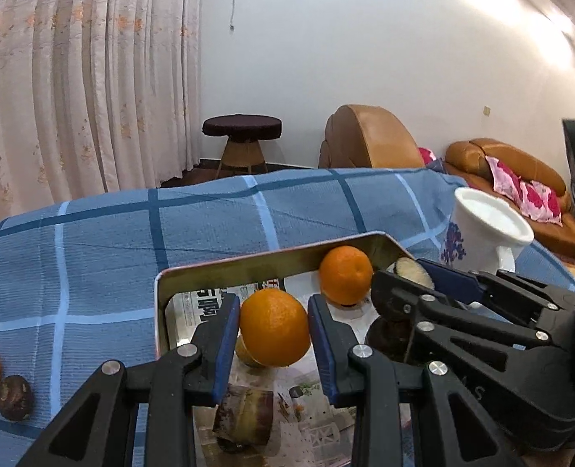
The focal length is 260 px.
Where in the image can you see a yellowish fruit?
[246, 353]

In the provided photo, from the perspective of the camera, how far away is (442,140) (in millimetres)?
2097

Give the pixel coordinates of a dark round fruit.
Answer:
(14, 397)

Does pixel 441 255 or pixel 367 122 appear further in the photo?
pixel 367 122

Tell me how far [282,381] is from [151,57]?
1.97m

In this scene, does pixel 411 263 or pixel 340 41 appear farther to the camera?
pixel 340 41

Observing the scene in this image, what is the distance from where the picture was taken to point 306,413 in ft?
0.43

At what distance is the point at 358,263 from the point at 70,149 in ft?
4.33

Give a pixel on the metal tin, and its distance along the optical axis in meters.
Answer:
[168,278], 0.165 meters

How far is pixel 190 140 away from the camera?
2.08 metres

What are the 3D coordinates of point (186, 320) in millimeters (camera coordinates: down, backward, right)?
(65, -175, -75)

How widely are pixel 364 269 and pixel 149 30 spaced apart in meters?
1.91

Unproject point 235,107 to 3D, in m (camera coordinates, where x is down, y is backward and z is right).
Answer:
(-1.171, -2.169, -0.467)

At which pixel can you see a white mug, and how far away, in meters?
(484,235), 0.174 meters

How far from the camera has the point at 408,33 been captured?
159.2 cm

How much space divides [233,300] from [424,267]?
0.419 feet

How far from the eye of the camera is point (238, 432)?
9.5cm

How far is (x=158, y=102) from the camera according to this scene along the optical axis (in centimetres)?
153.3

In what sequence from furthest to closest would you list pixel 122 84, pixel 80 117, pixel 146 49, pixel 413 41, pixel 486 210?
1. pixel 413 41
2. pixel 146 49
3. pixel 122 84
4. pixel 80 117
5. pixel 486 210

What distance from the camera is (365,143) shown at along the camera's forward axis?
1.07 meters

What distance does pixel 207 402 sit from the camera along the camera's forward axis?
0.208 feet

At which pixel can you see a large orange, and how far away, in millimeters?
[274, 332], 108 millimeters

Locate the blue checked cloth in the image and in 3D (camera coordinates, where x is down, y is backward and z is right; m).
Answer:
(101, 265), at (0.029, -0.187, -0.165)
